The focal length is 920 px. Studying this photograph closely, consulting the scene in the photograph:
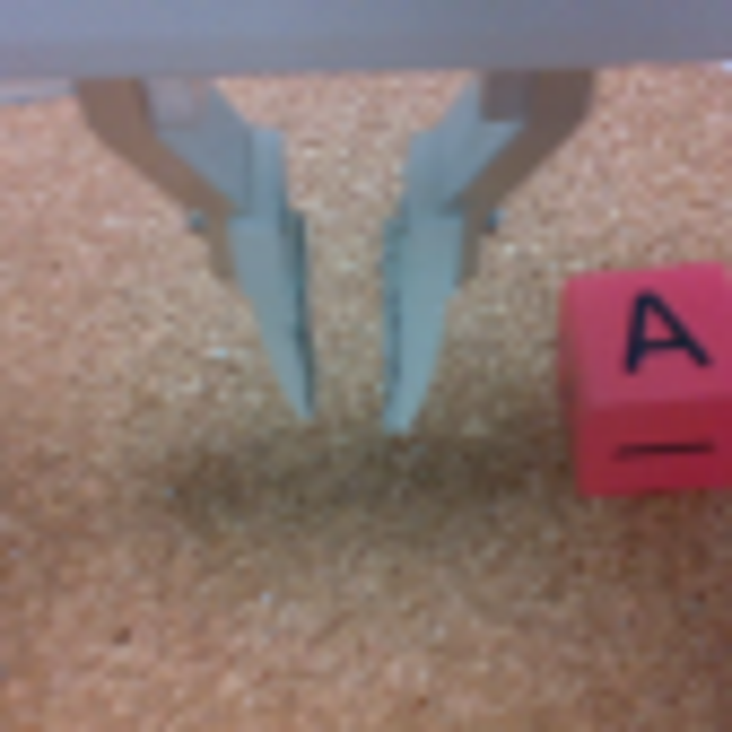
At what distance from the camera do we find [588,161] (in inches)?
10.65

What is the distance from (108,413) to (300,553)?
0.220 ft

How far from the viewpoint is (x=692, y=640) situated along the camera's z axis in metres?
0.179

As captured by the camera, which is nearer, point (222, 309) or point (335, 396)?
point (335, 396)

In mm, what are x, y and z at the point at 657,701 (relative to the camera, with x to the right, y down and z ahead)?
(53, 63, 173)

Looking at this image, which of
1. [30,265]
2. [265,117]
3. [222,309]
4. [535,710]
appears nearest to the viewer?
[535,710]

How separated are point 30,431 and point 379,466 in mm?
91

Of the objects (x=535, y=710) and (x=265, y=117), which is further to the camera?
(x=265, y=117)

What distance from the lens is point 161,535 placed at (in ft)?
0.687

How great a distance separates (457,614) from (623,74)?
7.46 inches

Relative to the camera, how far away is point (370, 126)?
29.5cm

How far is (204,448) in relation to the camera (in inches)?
8.78

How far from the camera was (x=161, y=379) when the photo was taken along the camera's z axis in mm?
239

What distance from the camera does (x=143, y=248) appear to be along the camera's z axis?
272 mm

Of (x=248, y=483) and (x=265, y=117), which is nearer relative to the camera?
(x=248, y=483)

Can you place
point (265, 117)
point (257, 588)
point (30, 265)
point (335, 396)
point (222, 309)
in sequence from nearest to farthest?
point (257, 588) < point (335, 396) < point (222, 309) < point (30, 265) < point (265, 117)

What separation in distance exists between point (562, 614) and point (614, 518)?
2.5 centimetres

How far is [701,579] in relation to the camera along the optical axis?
187 mm

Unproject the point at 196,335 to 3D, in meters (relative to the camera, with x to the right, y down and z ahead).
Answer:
(-0.048, -0.009, 0.247)

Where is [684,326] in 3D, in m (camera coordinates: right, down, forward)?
(0.062, -0.008, 0.184)

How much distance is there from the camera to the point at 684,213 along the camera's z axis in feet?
0.826

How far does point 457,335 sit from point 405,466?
0.135 feet

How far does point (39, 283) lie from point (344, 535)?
127 mm
